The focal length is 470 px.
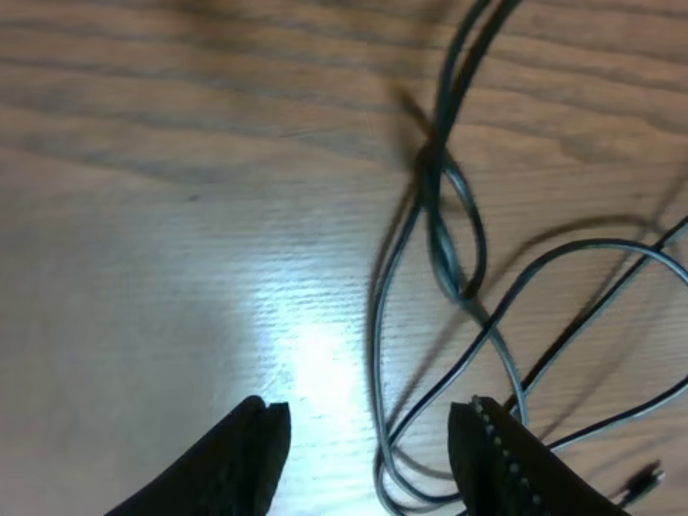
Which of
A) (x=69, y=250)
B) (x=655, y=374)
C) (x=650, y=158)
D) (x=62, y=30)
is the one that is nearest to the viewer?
(x=62, y=30)

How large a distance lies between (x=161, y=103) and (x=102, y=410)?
5.38 inches

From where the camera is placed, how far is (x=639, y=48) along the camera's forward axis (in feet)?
0.622

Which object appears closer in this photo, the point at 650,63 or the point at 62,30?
the point at 62,30

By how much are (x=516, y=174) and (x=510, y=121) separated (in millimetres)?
24

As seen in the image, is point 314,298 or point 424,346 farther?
point 424,346

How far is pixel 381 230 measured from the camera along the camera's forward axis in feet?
0.661

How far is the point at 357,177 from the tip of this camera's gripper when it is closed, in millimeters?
117

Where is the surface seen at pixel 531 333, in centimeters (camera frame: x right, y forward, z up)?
(9.8, 23.8, -3.9)

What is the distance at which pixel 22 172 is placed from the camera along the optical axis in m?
0.170

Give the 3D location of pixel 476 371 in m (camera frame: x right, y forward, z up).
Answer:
(0.070, 0.241, -0.060)

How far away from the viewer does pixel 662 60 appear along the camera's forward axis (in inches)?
7.60

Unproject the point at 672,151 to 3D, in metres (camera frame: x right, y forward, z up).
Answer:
(0.156, 0.211, 0.051)

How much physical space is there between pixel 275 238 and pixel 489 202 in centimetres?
9.5

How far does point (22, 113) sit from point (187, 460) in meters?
0.150

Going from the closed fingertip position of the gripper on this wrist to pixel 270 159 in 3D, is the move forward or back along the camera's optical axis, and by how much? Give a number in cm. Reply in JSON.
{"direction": "forward", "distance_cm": 8.7}

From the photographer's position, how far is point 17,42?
0.509 feet

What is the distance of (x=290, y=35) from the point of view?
6.57 inches

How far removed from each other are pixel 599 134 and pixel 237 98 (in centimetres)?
15.6

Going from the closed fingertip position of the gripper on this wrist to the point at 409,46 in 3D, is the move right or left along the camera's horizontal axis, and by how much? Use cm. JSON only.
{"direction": "right", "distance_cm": 2.0}

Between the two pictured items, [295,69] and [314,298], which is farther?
[314,298]

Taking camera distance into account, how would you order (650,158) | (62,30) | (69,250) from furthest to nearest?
(650,158), (69,250), (62,30)

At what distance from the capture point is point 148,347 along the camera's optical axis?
0.203 metres

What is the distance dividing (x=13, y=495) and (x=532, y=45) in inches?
11.86

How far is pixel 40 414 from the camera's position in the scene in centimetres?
20.7

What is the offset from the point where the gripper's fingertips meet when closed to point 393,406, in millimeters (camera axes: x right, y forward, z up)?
(21, 145, -43)

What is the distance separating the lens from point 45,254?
0.182 metres
